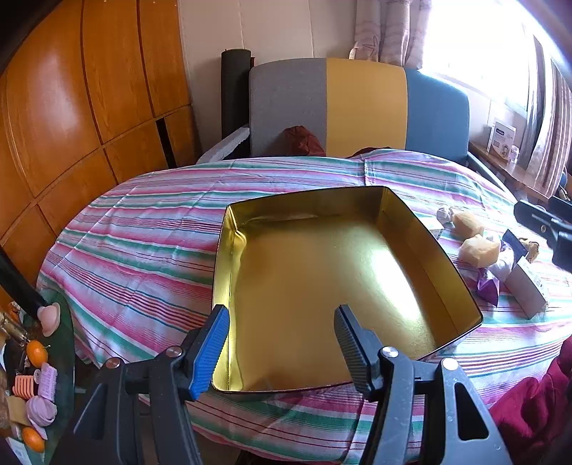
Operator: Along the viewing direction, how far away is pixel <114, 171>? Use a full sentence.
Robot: The distance from the camera to pixel <114, 171> is 721 millimeters.
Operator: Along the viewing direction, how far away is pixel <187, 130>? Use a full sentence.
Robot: The distance from the camera to pixel <187, 130> is 1156 millimeters.
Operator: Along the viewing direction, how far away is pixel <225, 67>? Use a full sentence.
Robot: The distance from the camera to pixel <225, 67> is 856 millimeters.
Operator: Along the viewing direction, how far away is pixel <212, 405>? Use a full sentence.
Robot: The distance from the camera to pixel <212, 405> is 176 millimeters.
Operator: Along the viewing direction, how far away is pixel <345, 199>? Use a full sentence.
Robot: The distance from the camera to pixel <345, 199> is 351 millimeters.
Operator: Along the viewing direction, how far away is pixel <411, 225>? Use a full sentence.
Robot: The distance from the camera to pixel <411, 225> is 283 millimeters.
